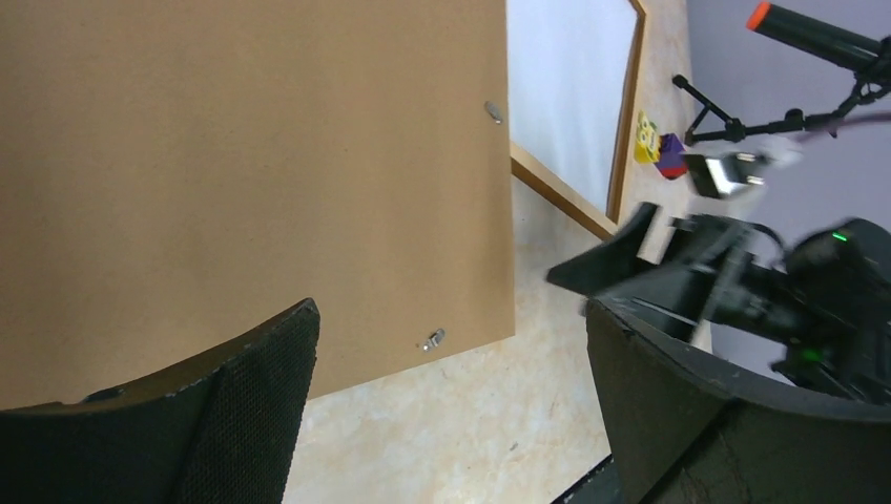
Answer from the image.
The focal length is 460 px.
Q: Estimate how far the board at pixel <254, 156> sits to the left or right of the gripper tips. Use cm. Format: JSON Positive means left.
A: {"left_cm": 11.5}
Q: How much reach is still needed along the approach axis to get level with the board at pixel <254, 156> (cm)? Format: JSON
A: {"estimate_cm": 12.9}
